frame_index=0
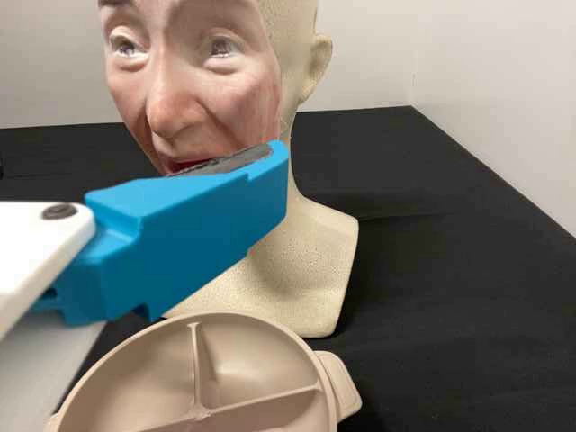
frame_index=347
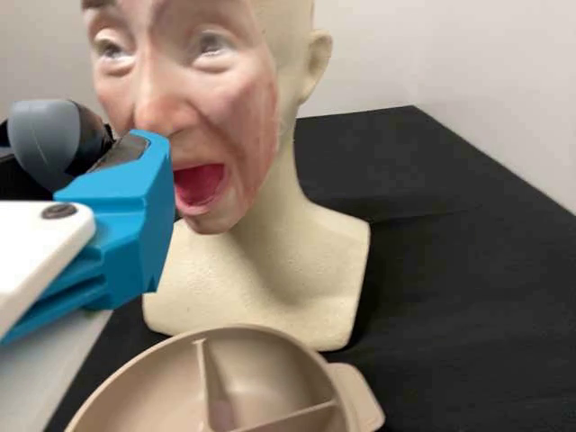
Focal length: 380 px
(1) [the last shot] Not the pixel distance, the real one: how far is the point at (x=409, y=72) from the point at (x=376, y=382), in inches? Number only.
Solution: 30.8
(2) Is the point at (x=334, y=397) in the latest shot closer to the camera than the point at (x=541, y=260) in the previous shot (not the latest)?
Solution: Yep.
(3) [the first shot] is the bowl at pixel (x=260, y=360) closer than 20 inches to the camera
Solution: Yep.
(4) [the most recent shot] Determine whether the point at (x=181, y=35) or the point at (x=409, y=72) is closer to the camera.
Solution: point at (x=181, y=35)
